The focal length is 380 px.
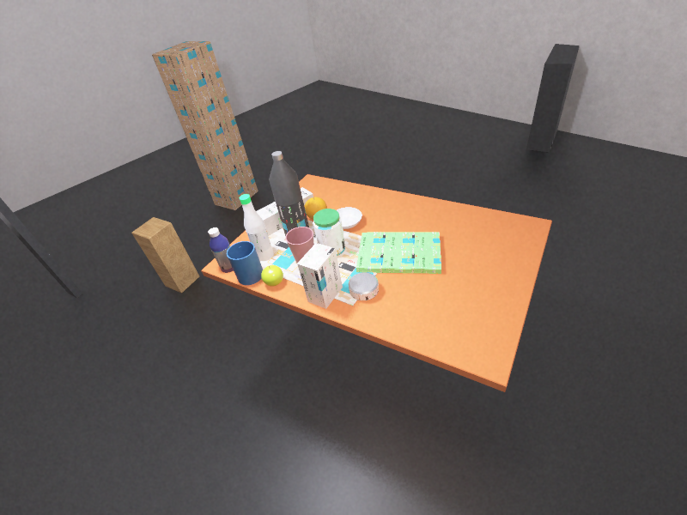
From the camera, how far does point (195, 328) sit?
2.191 metres

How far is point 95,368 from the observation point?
6.774 ft

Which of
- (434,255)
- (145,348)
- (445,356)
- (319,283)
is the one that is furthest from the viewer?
(145,348)

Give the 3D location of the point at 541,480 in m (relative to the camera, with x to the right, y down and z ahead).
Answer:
(0.742, 0.836, 1.423)

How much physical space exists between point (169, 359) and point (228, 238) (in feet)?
3.361

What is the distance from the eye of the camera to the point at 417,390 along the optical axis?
174.3 cm

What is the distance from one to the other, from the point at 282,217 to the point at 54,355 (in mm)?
1861

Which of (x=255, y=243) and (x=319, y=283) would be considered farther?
(x=255, y=243)

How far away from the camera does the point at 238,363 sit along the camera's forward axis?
6.482 ft

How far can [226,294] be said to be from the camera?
2.363 m

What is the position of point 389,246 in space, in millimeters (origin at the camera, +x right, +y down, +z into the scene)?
(144, -34, 1193)

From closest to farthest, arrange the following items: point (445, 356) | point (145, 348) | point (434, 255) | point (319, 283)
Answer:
point (445, 356)
point (319, 283)
point (434, 255)
point (145, 348)

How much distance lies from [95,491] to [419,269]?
64.90 inches

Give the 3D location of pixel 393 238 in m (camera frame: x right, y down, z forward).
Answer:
(0.162, -0.062, 1.221)

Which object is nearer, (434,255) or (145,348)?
(434,255)

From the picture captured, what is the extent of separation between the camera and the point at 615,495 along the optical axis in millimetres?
1360

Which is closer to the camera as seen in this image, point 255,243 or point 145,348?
point 255,243

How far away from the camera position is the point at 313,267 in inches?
38.08

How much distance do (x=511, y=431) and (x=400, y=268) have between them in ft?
3.190

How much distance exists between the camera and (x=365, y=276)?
1.084 m

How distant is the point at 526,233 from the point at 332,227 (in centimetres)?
60.9

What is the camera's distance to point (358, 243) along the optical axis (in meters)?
1.252

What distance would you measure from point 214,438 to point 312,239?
3.730ft
